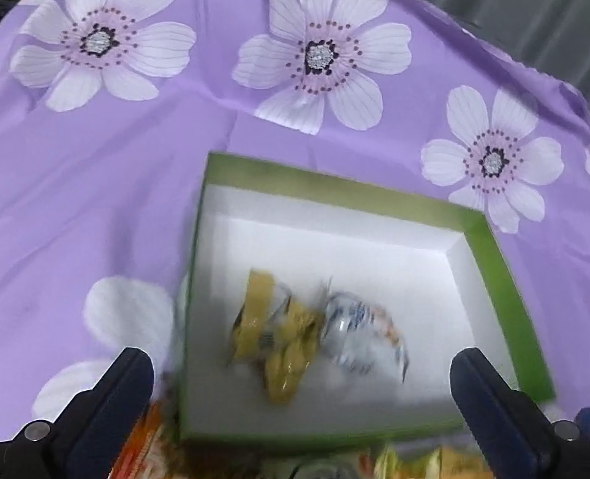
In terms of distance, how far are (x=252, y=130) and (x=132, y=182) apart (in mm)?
168

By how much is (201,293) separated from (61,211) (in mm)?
136

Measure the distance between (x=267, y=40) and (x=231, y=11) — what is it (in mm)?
62

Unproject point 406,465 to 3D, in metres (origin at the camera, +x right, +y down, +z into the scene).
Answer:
(0.070, 0.143, 0.199)

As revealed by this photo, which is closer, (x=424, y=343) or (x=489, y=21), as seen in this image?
(x=424, y=343)

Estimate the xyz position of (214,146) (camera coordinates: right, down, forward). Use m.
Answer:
(-0.084, -0.096, 0.378)

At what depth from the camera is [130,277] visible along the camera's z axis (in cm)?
25.8

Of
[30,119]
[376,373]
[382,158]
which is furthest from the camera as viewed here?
[382,158]

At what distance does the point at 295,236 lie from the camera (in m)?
0.34

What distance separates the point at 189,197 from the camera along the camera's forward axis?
12.72 inches

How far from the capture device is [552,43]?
78.3 centimetres

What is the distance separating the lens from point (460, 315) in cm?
34.5

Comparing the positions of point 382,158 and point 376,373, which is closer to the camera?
point 376,373

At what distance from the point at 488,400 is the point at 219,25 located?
0.48m

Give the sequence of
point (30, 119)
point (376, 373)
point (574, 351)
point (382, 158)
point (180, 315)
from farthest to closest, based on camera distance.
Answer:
1. point (382, 158)
2. point (574, 351)
3. point (30, 119)
4. point (376, 373)
5. point (180, 315)

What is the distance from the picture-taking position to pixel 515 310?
0.29m

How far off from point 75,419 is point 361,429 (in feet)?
0.73

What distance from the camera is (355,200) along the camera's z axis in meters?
0.32

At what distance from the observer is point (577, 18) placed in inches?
27.36

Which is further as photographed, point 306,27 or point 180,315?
point 306,27

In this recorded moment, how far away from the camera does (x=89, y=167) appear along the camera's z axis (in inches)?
11.87

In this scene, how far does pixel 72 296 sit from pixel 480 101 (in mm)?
540

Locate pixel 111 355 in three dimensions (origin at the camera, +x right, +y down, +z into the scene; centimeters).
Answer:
(-12.0, 7.5, 21.7)
